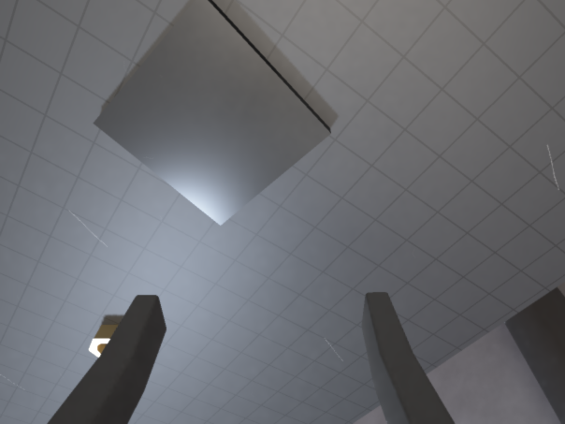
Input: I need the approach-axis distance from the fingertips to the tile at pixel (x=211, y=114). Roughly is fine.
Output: About 10 centimeters, forward only.
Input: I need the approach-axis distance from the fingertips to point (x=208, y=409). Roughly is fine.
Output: About 12 centimeters, forward only.
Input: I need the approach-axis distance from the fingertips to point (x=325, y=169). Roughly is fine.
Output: About 11 centimeters, forward only.
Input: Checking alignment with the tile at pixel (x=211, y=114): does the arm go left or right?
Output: Should be left.
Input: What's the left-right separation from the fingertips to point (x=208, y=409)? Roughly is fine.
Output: Probably 7 centimeters left.
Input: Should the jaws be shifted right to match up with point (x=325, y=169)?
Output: Yes.
